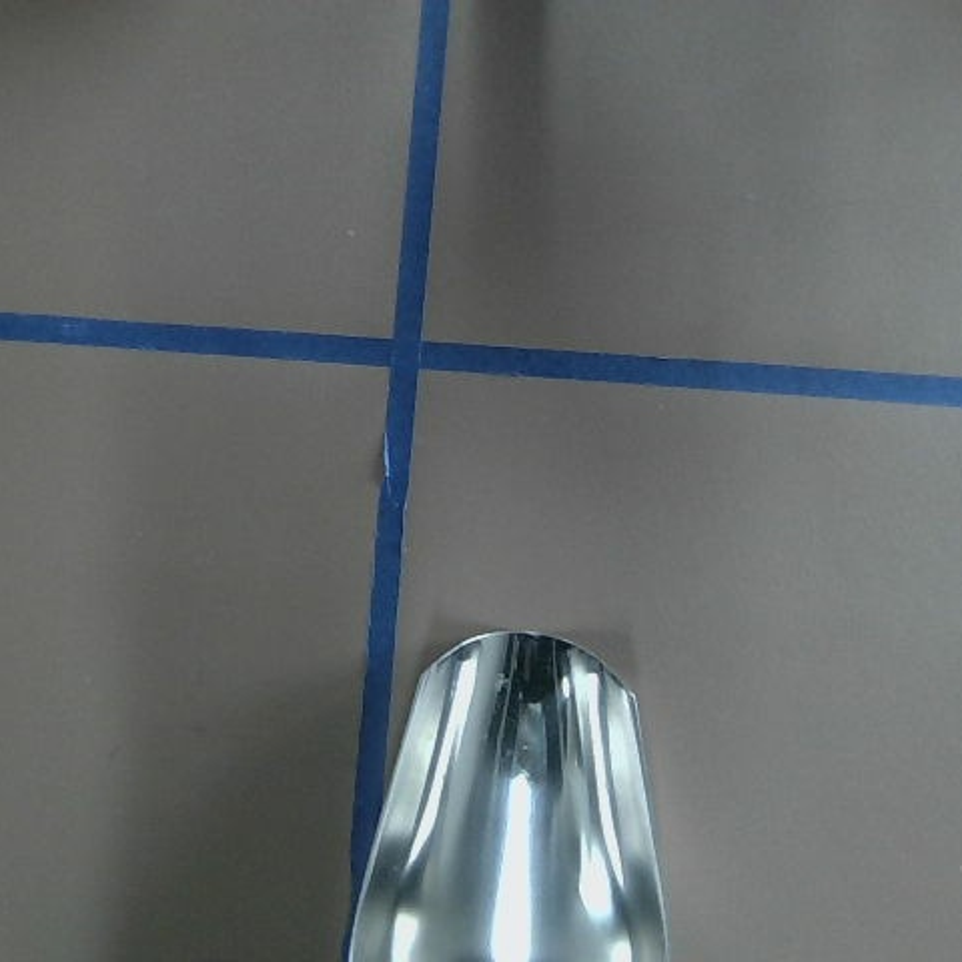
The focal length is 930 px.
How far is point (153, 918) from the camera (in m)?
0.33
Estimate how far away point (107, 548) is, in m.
0.33
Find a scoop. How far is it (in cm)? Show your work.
Location: (510, 800)
Edge pixels: (387, 796), (648, 796)
Size in pixels = 648 - 387 = 261 px
Physical size ~ 8.6 cm
Distance from the camera = focal length * physical size / size in pixels = 930 * 8.6 / 261 = 30.6 cm
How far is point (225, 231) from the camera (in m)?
0.33
